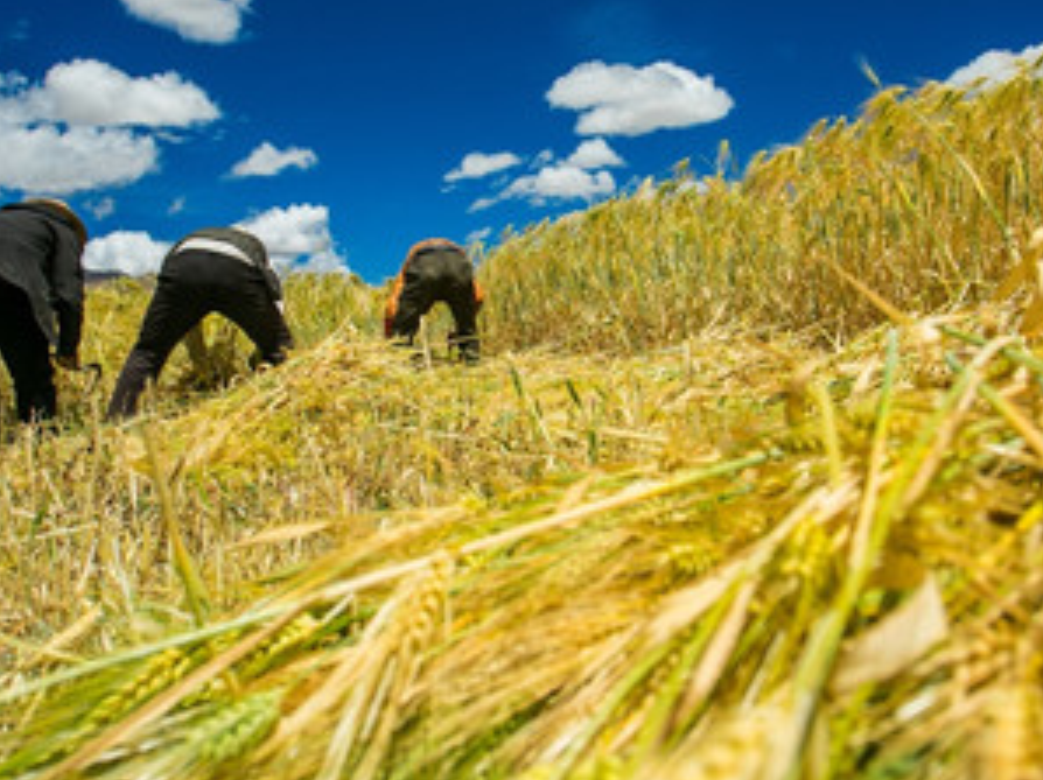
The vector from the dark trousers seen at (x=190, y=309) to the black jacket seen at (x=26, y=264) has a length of 0.68 metres.
